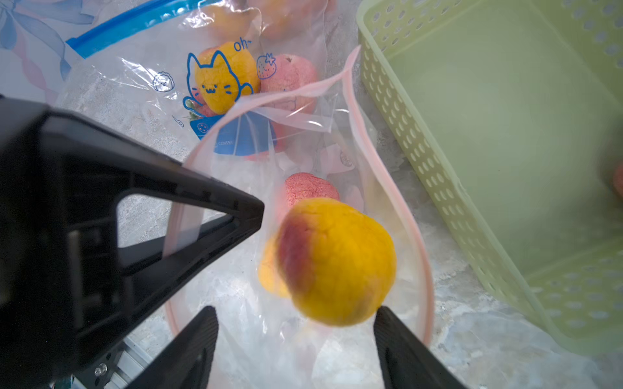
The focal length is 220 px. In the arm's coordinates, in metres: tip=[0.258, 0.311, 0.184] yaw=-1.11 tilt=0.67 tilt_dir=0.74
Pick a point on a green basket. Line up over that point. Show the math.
Green basket: pixel (492, 80)
Going straight down, the gripper lands at: (303, 310)
Offset right in the picture ≈ 0.190 m
Offset up in the picture ≈ 0.199 m
Picture right, in the arm's axes = (cos(yaw), sin(yaw)) = (cos(-1.11), sin(-1.11)) = (0.445, -0.896)
Picture up, in the arm's axes = (-sin(yaw), cos(yaw)) = (0.896, 0.445)
Move = offset right * picture right + offset up * picture up = 0.190 * (0.445, -0.896) + 0.199 * (0.896, 0.445) = (0.263, -0.082) m
Goal = tip + move = (0.258, 0.311) + (0.263, -0.082) = (0.521, 0.229) m
Distance to move = sqrt(0.263^2 + (-0.082)^2) = 0.275 m
Already lined up (within 0.02 m)? 0.275 >= 0.02, so no
